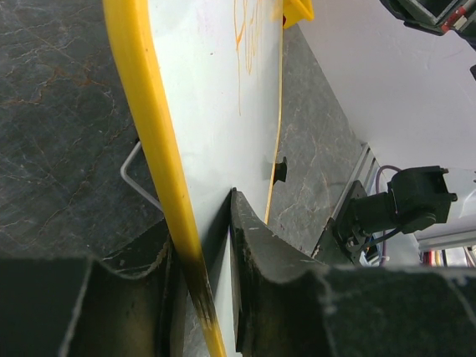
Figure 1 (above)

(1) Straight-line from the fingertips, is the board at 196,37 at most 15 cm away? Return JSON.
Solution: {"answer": true}
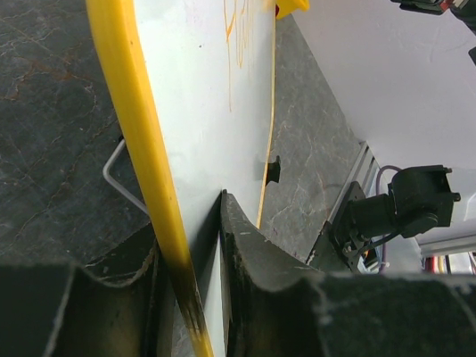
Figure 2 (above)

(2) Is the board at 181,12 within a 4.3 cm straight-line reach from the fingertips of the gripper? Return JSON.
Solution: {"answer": false}
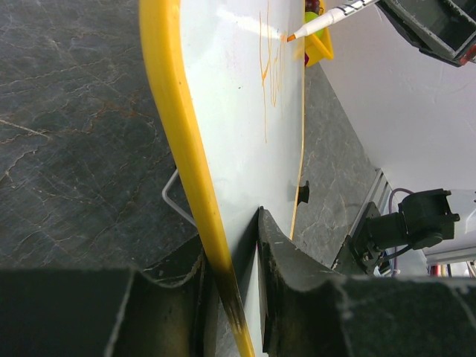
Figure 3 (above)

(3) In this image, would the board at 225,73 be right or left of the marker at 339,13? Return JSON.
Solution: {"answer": "left"}
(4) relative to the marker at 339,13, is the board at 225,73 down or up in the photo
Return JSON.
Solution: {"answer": "down"}
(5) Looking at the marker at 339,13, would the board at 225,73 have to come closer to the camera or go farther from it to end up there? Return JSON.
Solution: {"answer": "farther"}
